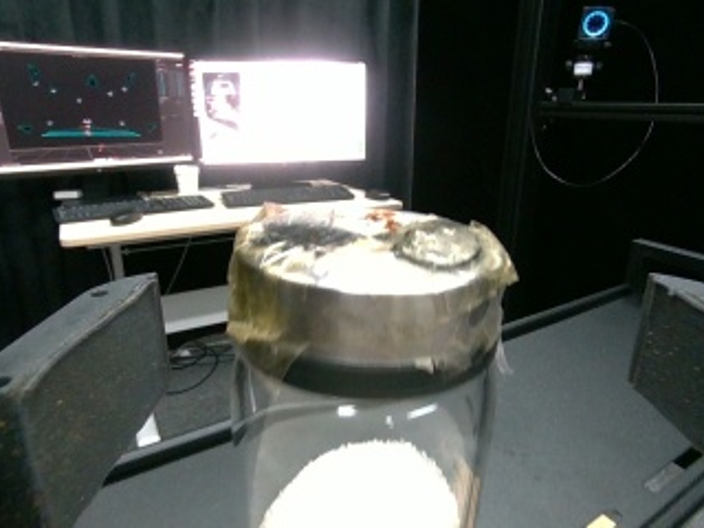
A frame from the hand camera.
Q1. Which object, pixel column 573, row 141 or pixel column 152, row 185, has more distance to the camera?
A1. The more distant is pixel column 152, row 185.

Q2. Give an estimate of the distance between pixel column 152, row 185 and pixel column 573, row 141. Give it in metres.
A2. Around 1.55 meters.

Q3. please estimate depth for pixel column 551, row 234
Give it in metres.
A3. Somewhere near 1.28 meters.

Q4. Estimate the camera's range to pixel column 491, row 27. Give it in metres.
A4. It's 1.20 meters away.

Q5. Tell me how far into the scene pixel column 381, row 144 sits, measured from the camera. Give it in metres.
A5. The camera is 2.25 meters from pixel column 381, row 144.

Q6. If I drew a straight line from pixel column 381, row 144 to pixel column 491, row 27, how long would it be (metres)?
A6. About 1.08 meters, straight-line.

